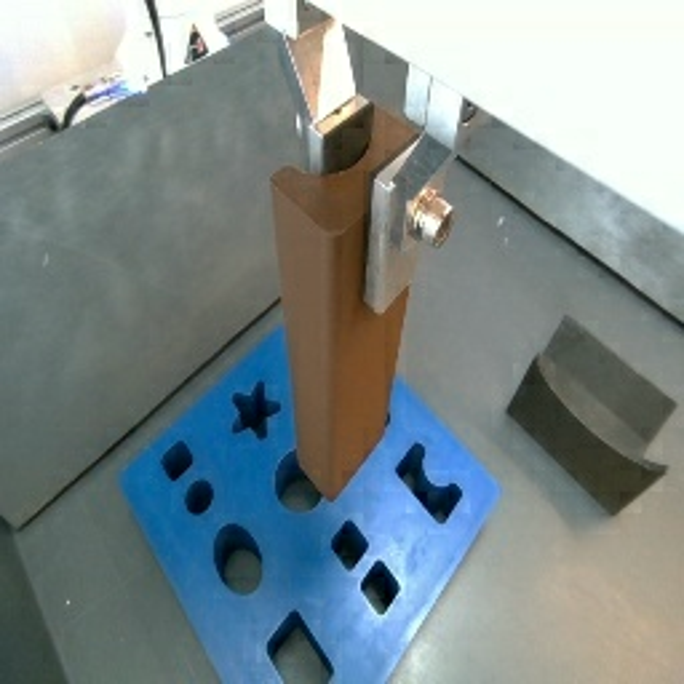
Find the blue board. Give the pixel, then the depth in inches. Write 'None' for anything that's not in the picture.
(442, 549), 12.9 in
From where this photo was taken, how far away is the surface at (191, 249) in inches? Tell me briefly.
Looks like 16.2 in.
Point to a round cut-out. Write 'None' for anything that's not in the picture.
(295, 484)
